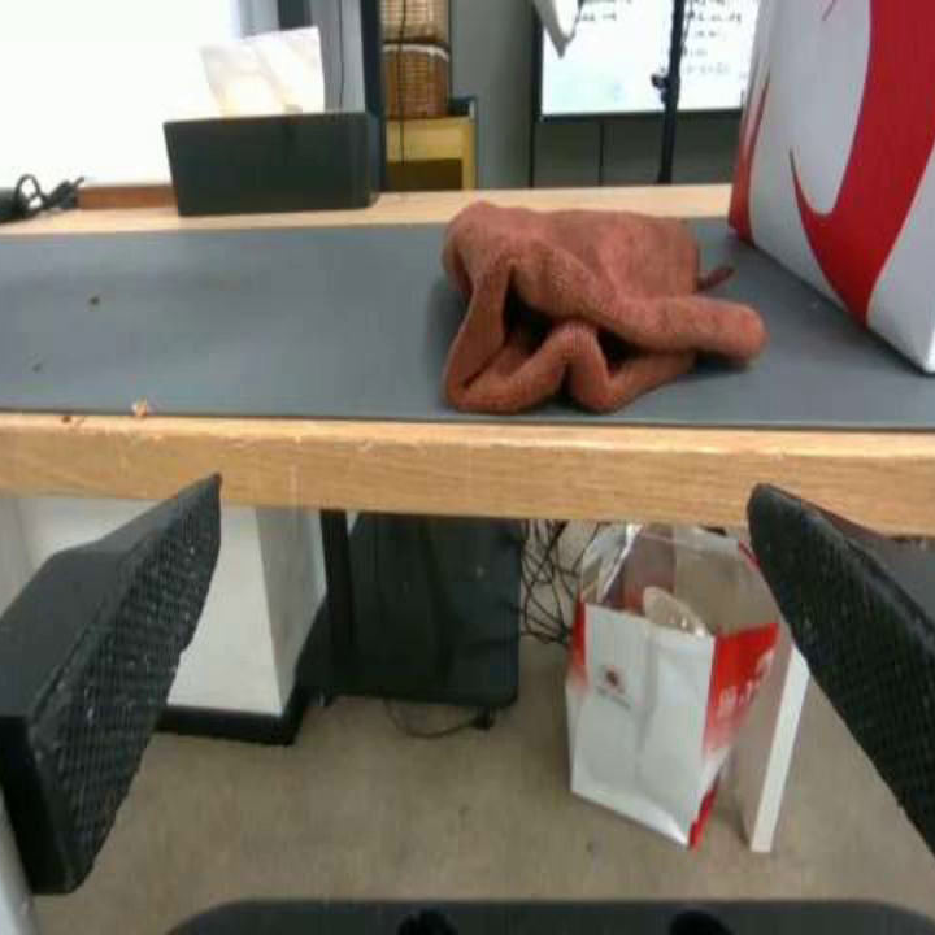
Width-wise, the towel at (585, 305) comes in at 76 millimeters.
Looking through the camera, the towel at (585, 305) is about 214 millimeters away.
